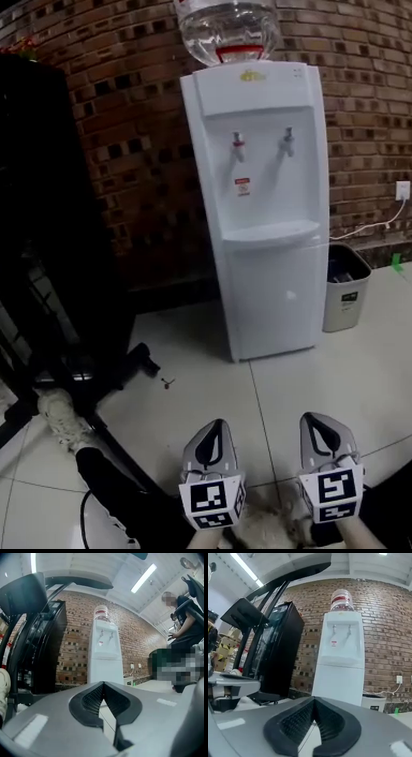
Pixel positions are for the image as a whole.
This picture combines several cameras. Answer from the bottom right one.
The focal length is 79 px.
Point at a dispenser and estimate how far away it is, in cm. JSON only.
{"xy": [341, 658], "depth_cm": 44.3}
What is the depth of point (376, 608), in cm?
87.0
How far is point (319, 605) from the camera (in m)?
1.122
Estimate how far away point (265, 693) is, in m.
0.503
